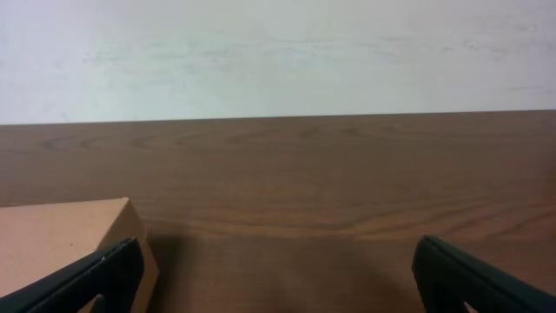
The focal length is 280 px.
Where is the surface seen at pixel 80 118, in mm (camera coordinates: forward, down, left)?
(651, -85, 455)

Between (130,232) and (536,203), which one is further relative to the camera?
(536,203)

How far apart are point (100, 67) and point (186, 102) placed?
0.620 ft

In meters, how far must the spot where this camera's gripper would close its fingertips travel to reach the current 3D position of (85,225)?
0.182

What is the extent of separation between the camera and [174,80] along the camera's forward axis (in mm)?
585

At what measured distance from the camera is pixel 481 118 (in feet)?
1.839

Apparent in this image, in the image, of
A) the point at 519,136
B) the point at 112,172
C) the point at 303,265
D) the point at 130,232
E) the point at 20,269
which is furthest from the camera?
the point at 519,136

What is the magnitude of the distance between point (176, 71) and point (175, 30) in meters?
0.079

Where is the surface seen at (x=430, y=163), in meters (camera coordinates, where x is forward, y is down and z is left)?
(0.436, 0.012, -0.241)

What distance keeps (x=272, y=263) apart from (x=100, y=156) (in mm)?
401

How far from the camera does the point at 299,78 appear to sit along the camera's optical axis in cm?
57.0

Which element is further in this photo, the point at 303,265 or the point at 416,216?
the point at 416,216

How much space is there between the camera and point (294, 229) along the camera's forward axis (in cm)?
33.2

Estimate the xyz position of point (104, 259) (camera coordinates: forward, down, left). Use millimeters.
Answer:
(76, 28, 46)

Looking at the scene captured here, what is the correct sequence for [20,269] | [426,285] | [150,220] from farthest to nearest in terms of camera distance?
[150,220] > [20,269] > [426,285]

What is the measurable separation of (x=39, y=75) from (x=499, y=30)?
93.1 cm

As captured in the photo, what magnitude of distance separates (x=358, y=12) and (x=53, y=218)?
20.82 inches

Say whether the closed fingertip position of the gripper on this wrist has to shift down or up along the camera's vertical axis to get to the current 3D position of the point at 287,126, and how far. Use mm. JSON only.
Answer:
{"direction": "up", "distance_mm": 93}

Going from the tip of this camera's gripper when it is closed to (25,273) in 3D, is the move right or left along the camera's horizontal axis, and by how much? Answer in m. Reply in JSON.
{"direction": "left", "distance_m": 0.155}

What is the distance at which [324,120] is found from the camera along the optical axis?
23.28 inches

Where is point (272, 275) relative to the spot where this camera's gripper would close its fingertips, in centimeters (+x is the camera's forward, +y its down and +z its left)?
(18.6, 8.5, 0.3)

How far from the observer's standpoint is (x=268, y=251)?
306 millimetres

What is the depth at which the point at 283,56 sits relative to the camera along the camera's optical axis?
1.795ft

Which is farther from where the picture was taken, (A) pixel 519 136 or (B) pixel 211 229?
(A) pixel 519 136

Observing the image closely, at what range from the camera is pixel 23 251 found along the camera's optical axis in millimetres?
189

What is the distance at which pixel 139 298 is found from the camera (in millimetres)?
241

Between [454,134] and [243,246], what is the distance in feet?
1.425
